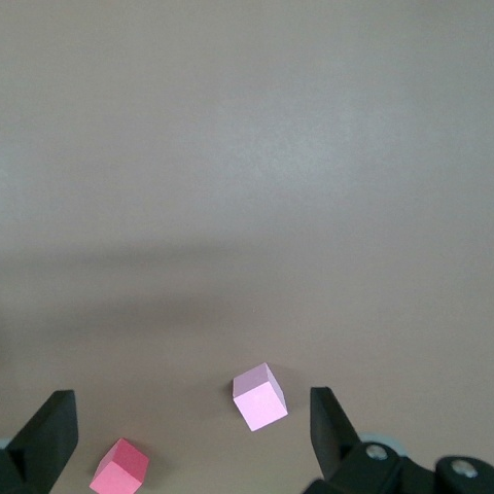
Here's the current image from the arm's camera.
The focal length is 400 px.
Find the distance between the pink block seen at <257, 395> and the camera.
57.5 cm
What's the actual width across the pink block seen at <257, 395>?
6.6 cm
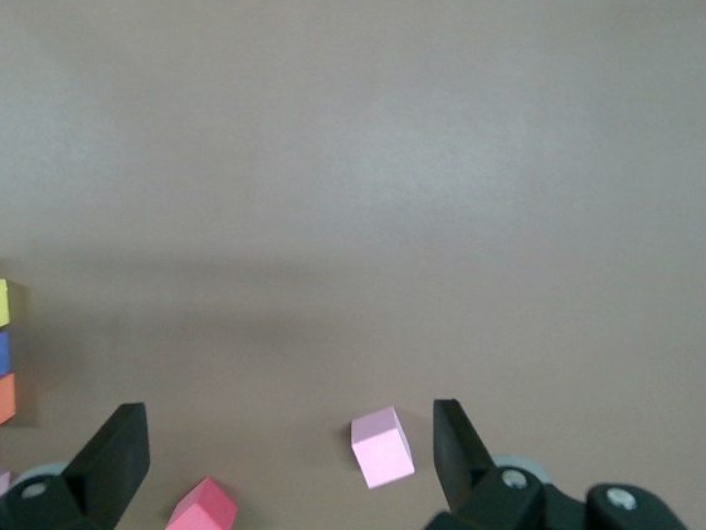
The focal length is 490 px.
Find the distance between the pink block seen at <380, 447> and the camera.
58.6 cm
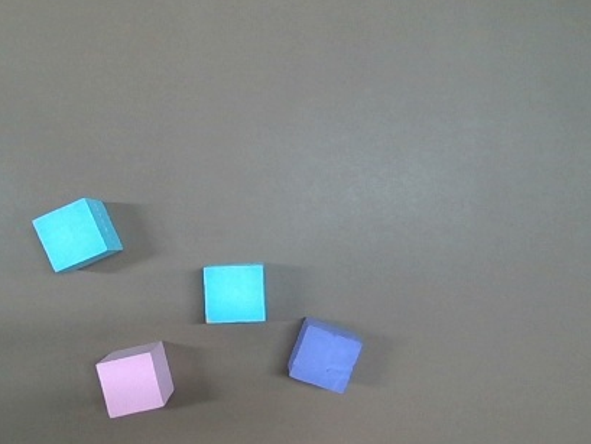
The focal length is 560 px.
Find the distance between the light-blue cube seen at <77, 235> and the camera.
57.0 cm
